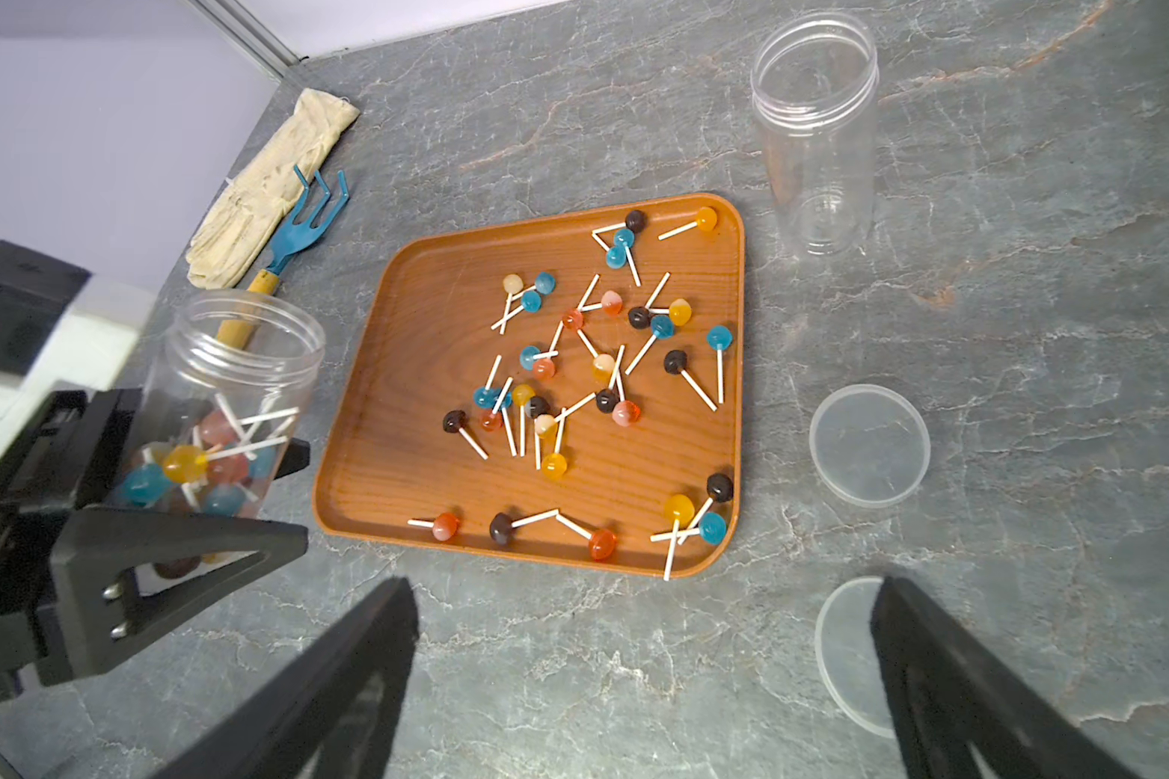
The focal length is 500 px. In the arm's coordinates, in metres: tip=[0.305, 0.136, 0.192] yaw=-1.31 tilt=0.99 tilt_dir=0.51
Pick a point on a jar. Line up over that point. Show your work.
Jar: pixel (230, 386)
Going straight down, the gripper lands at: (774, 611)
Error right in the picture ~ -0.176 m
Error up in the picture ~ 0.070 m
Picture right, in the arm's axes = (cos(yaw), sin(yaw)) = (cos(-1.31), sin(-1.31)) = (0.258, -0.966)
Picture up, in the arm's axes = (-sin(yaw), cos(yaw)) = (0.966, 0.258)
Move = error right * picture right + error up * picture up = -0.176 * (0.258, -0.966) + 0.070 * (0.966, 0.258) = (0.022, 0.188) m
Target = tip + move = (0.305, 0.136) + (0.022, 0.188) = (0.327, 0.324) m
Length of the move = sqrt(0.022**2 + 0.188**2) = 0.189 m
Already lined up (within 0.02 m)? 0.189 >= 0.02, so no
